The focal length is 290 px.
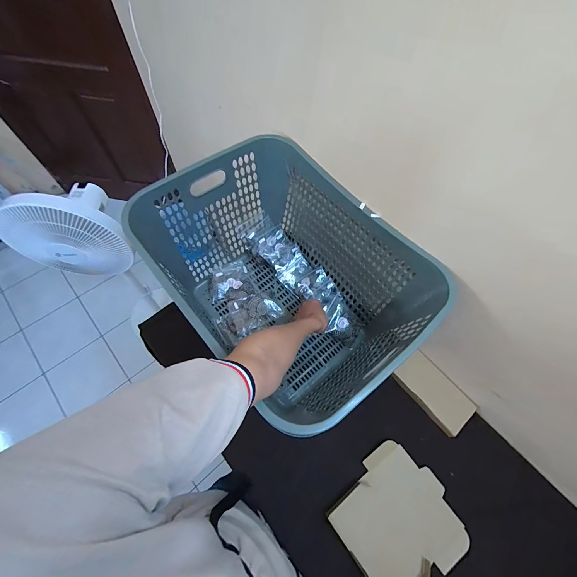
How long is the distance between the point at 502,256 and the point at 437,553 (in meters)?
0.667

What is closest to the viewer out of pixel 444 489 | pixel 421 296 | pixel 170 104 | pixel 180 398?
pixel 180 398

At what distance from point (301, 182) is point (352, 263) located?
0.246 m

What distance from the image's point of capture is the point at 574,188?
58.0 centimetres

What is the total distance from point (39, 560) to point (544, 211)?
34.45 inches

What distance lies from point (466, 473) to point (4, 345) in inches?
90.55

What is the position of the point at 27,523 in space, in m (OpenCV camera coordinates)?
(-0.122, 0.110, 0.134)

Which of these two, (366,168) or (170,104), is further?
(170,104)

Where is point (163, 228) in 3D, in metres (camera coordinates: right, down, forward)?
(-0.295, -0.141, 0.671)

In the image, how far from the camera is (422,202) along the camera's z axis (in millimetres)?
727

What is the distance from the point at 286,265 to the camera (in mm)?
848

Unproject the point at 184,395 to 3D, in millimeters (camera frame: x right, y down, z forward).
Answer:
(-95, 98, 262)

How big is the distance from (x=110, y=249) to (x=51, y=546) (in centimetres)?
105.3

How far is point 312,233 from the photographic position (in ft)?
2.678

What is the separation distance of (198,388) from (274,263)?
0.597 m

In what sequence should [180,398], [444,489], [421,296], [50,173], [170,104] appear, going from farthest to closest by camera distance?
1. [50,173]
2. [170,104]
3. [444,489]
4. [421,296]
5. [180,398]

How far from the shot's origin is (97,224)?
92.9cm

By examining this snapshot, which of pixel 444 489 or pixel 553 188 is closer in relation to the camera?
pixel 553 188

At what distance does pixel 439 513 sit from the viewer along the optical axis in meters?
0.641

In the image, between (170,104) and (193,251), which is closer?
(193,251)

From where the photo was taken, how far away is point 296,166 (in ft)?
2.281

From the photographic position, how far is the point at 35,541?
0.438ft

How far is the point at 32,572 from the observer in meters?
0.130
